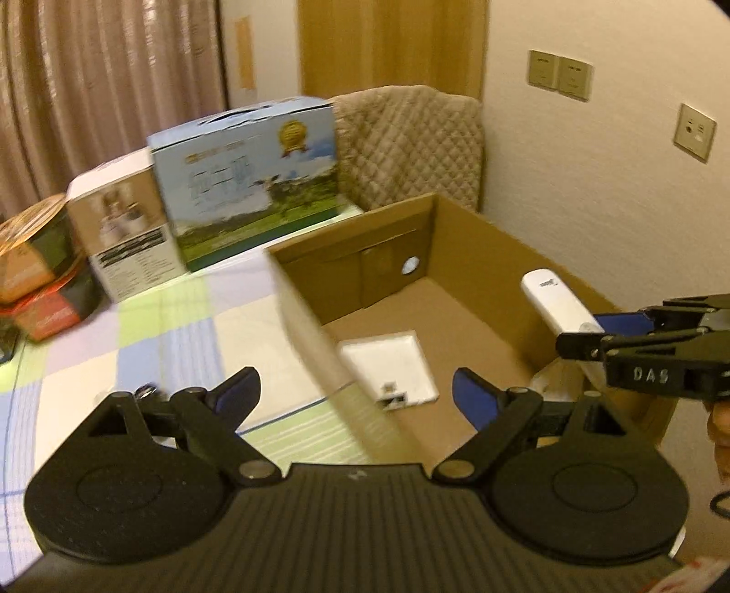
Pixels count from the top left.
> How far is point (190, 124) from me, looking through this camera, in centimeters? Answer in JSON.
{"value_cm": 42.7}
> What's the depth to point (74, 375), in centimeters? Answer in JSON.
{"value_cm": 32.8}
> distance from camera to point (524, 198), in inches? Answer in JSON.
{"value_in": 31.3}
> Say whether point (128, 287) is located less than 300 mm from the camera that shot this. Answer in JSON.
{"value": false}
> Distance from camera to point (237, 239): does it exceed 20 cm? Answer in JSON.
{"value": true}
